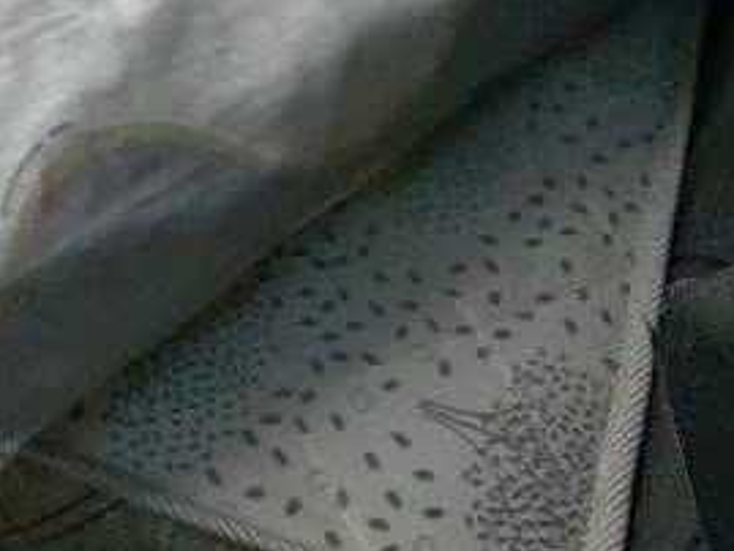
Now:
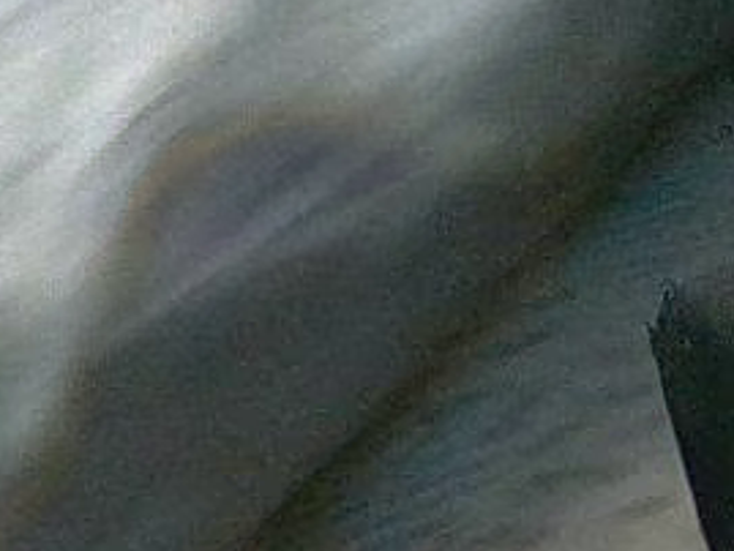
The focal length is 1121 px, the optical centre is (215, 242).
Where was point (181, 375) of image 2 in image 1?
[60, 293]
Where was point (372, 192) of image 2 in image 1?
[199, 182]
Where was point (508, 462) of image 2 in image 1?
[306, 343]
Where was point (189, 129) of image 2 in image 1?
[80, 144]
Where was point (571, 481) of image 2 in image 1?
[345, 360]
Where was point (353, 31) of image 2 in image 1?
[199, 76]
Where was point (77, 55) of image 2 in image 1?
[14, 91]
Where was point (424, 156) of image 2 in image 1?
[239, 159]
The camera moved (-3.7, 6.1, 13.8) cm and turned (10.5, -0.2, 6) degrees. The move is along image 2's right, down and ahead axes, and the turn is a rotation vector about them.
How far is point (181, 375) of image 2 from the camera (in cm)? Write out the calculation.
Match in image 1: (60, 293)
Lens distortion: small
With the camera's turn undone = (60, 293) rotated by (-10.5, 0.2, -6) degrees = (77, 519)
Disparity in y = 519 - 375 = 144 px
Pixels from centre = 519 - 242 = 277 px
Depth = (focal length * move down - pixels from centre * move ahead) / disparity = (1121 * 6.1 - 277 * 13.8) / 144 = (6838.1 - 3822.6) / 144 = 3015.5 / 144 = 20.9 cm
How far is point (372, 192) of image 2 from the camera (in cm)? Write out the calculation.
Match in image 1: (199, 182)
Lens distortion: small
With the camera's turn undone = (199, 182) rotated by (-10.5, 0.2, -6) degrees = (207, 390)
Disparity in y = 390 - 192 = 198 px
Pixels from centre = 390 - 242 = 148 px
Depth = (focal length * move down - pixels from centre * move ahead) / disparity = (1121 * 6.1 - 148 * 13.8) / 198 = (6838.1 - 2042.4) / 198 = 4795.7 / 198 = 24.2 cm
